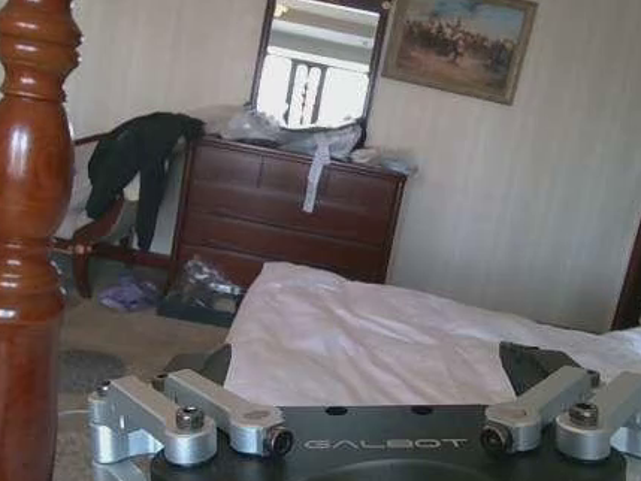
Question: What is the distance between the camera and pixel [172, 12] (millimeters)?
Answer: Roughly 3448mm.

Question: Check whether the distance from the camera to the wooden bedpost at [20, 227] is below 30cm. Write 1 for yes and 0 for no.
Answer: 0

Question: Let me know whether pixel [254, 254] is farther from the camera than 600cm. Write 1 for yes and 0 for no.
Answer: 0

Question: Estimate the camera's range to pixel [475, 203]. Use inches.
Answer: 143.5in, roughly.

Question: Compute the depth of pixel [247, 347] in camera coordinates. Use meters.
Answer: The camera is 1.112m from pixel [247, 347].

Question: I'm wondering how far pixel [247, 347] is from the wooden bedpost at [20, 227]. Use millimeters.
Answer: Close to 611mm.

